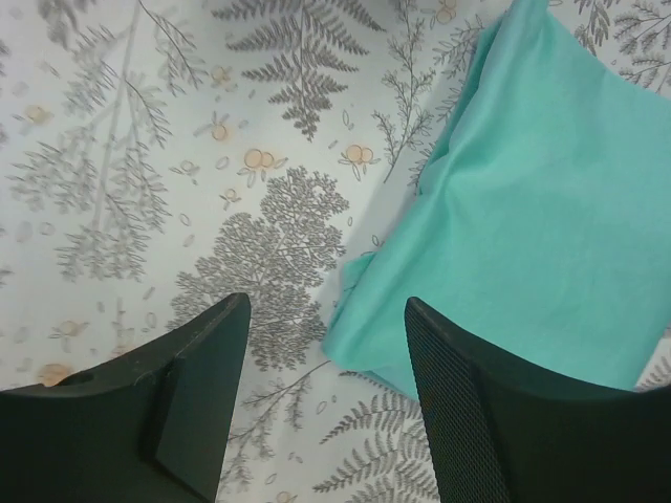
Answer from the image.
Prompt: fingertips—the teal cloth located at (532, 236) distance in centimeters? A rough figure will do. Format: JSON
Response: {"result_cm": 15}

